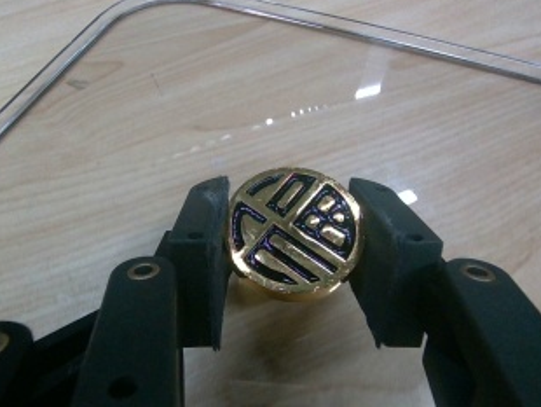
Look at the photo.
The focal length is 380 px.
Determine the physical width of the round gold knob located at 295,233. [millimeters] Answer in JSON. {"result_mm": 31}
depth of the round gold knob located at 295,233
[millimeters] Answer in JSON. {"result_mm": 91}
